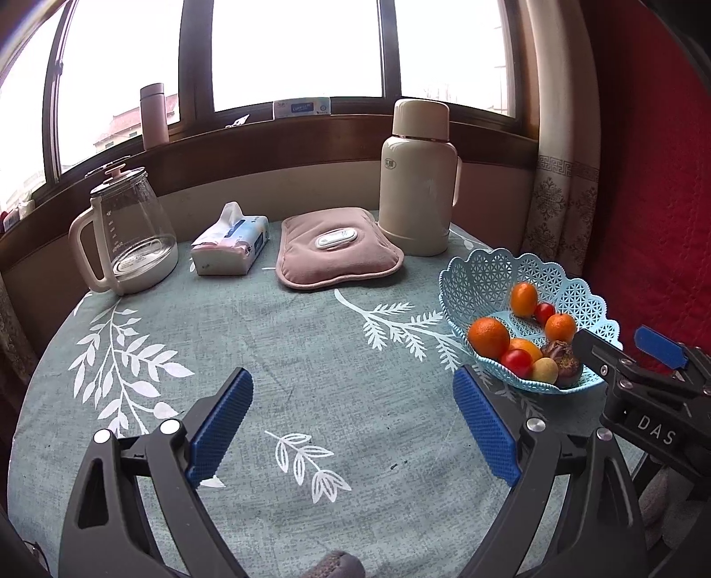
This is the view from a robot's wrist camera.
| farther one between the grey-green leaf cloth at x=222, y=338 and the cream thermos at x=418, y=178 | the cream thermos |
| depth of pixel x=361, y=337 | 0.271 metres |
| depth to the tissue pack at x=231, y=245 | 0.355 metres |
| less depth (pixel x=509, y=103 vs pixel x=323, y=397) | pixel x=323, y=397 |
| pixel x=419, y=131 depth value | 0.334 metres |
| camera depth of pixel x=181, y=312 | 0.293 metres |
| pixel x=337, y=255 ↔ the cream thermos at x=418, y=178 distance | 0.163 metres |
